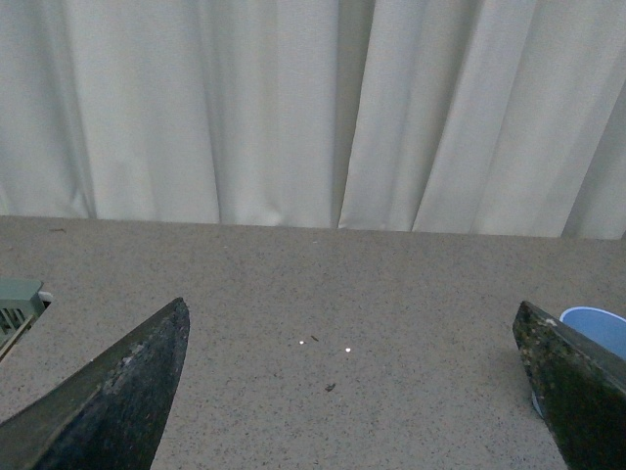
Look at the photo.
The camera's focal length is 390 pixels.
**For this image, is the camera closer to the blue cup or not, when compared with the spot at pixel 120,376? Return a boolean. If it isn't there, say "can't see it".**
False

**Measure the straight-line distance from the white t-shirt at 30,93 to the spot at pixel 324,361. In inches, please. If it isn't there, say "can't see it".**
can't see it

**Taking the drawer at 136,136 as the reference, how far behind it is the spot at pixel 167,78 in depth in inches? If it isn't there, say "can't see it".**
can't see it

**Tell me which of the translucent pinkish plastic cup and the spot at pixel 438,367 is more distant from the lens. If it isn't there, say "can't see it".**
can't see it

